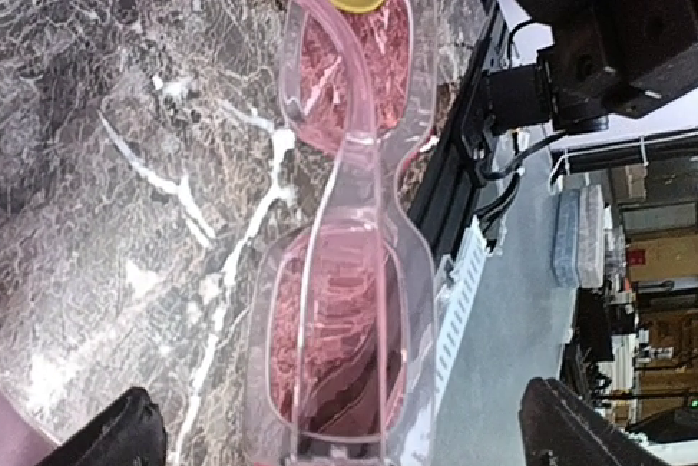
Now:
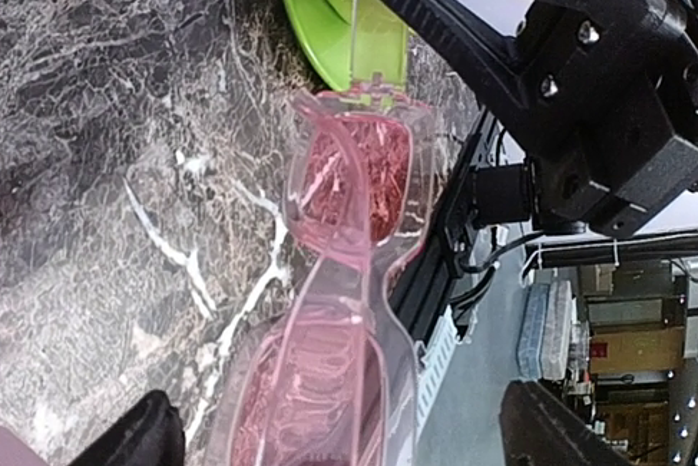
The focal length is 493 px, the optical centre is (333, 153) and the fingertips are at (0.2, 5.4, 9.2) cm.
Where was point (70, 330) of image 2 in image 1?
[59, 275]
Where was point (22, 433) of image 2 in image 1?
[19, 390]
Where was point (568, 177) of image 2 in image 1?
[581, 56]
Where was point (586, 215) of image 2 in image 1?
[600, 95]
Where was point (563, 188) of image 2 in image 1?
[576, 68]
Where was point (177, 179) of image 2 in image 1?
[157, 106]
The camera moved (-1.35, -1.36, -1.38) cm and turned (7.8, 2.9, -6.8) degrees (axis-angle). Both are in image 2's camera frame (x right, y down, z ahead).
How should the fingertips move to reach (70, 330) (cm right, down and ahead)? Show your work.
In image 1: (59, 275)
Lens distortion: large, but it mostly cancels out here
Without the rotation = (59, 275) rotated by (-7.8, -2.9, 6.8) degrees = (-5, 316)
Disparity in x = -5 − 70 = -75 px
Pixels from centre = -5 − 333 = -338 px
Depth = (focal length × move right − pixels from centre × move ahead) ÷ disparity = (493 × (-1.35) − (-338) × (-1.38)) ÷ (-75) = (-665.55 − 466.44) ÷ (-75) = -1131.99 ÷ (-75) = 15.1 cm
Right of the camera ≈ -9.4 cm
Down from the camera ≈ 6.3 cm
From the fingertips = (right, down, depth) − fingertips = (-9.4, 6.3, 15.1) − (0.2, 5.4, 9.2) = (-9.6, 0.9, 5.9) cm
Between the fingers? no
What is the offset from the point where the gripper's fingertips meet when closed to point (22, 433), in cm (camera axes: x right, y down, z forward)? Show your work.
In image 1: (19, 390)
Lens distortion: large, but it mostly cancels out here
Without the rotation = (19, 390) rotated by (-7.8, -2.9, 6.8) degrees = (-77, 443)
Disparity in x = -77 − 22 = -99 px
Pixels from centre = -77 − 333 = -410 px
Depth = (focal length × move right − pixels from centre × move ahead) ÷ disparity = (493 × (-1.35) − (-410) × (-1.38)) ÷ (-99) = (-665.55 − 565.8) ÷ (-99) = -1231.35 ÷ (-99) = 12.4 cm
Right of the camera ≈ -10.5 cm
Down from the camera ≈ 9.4 cm
From the fingertips = (right, down, depth) − fingertips = (-10.5, 9.4, 12.4) − (0.2, 5.4, 9.2) = (-10.7, 4.0, 3.2) cm
Between the fingers? no
